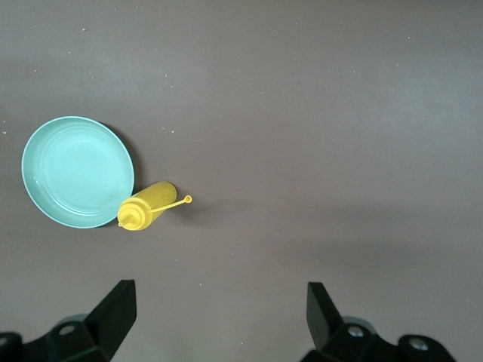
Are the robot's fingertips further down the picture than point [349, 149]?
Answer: yes
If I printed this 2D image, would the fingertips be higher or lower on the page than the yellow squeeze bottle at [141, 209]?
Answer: lower
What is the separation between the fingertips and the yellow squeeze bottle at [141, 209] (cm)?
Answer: 25.9 cm
